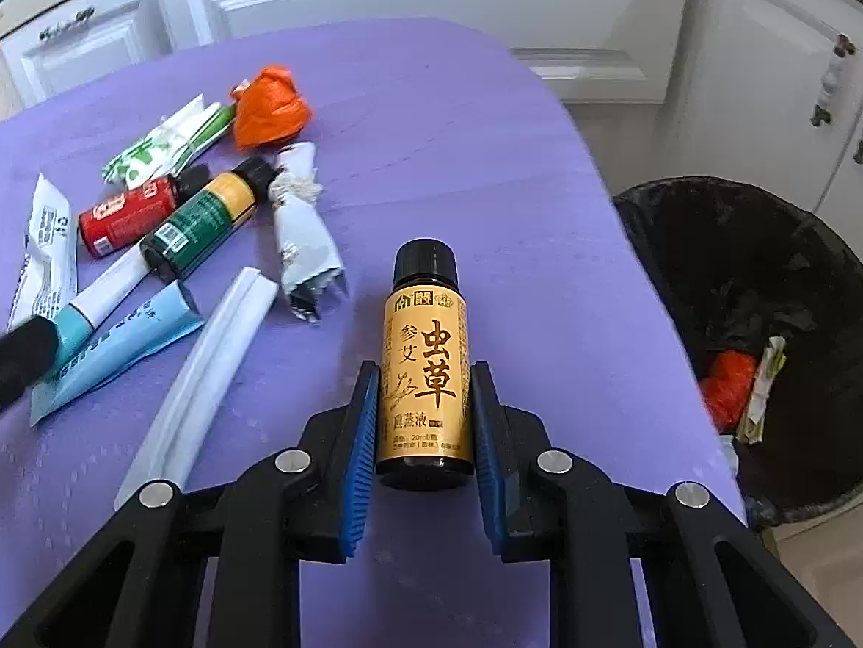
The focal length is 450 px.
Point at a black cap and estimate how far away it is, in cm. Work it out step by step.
Location: (423, 256)
Endpoints: (394, 261), (455, 265)
Span in pixels = sqrt((455 - 394)**2 + (265 - 261)**2) = 61 px
Actual span ~ 1.8 cm
Depth = focal length * actual span / span in pixels = 450 * 1.8 / 61 = 13.3 cm
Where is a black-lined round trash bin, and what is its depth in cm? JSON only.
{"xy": [740, 266], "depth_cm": 33.3}
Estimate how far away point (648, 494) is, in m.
0.070
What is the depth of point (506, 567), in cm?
9.2
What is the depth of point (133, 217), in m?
0.176
